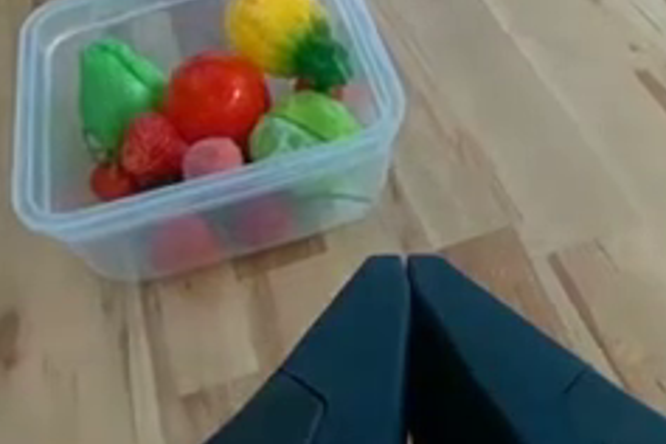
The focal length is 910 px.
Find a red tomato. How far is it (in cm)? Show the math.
Location: (217, 102)
Endpoints: (167, 95), (268, 100)
Size in pixels = √((268 - 167)² + (100 - 95)²) = 101 px
Physical size ≈ 4.9 cm
Depth = focal length · physical size / size in pixels = 910 · 4.9 / 101 = 44.1 cm
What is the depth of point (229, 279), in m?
0.41
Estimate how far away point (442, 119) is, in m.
0.46
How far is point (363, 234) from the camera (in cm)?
41.5
